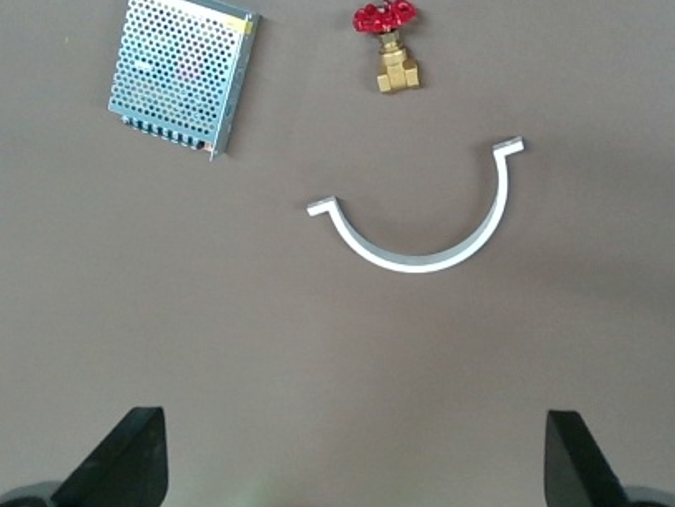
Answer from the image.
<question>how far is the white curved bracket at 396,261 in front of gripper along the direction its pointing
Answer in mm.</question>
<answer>Approx. 425 mm.</answer>
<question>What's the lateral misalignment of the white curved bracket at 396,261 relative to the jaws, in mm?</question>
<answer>Right 10 mm.</answer>
